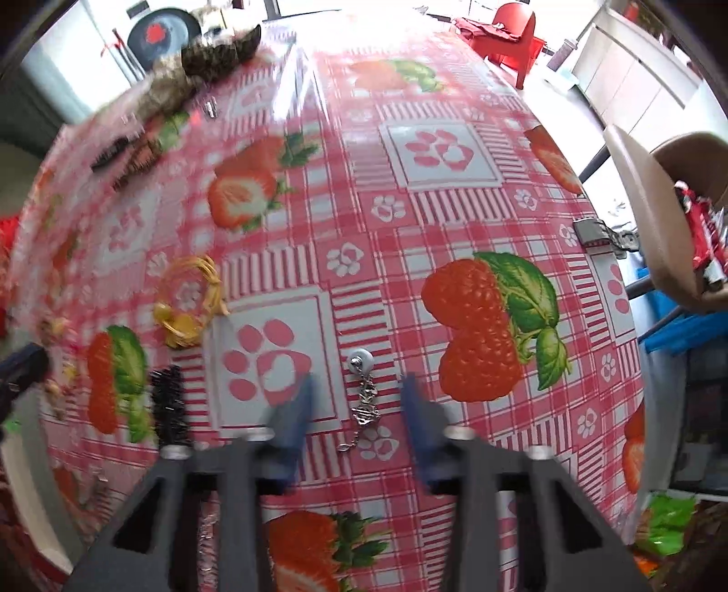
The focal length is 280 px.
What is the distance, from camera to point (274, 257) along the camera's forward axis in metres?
0.151

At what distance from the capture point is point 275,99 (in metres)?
0.193

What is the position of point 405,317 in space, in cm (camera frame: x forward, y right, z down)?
(14.0, 2.4, 0.3)

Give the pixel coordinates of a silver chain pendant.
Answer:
(366,396)

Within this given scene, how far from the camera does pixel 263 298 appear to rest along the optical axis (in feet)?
0.478

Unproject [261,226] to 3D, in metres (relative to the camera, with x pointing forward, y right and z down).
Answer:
(0.157, -0.057, -0.051)

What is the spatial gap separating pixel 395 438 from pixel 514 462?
0.070 meters

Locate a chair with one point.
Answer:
(669, 180)

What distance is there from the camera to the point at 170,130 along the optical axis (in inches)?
7.87

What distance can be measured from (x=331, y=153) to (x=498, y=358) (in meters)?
0.164

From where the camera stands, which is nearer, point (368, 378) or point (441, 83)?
point (368, 378)

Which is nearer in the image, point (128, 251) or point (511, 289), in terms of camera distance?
point (511, 289)

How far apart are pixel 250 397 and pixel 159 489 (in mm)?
82

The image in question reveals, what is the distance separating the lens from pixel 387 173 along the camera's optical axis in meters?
0.163

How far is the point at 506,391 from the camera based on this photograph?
12.8 cm

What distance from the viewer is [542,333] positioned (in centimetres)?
13.5

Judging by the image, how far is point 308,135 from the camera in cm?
17.5

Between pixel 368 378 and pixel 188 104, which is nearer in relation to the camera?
pixel 368 378

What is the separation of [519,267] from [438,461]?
0.126 m
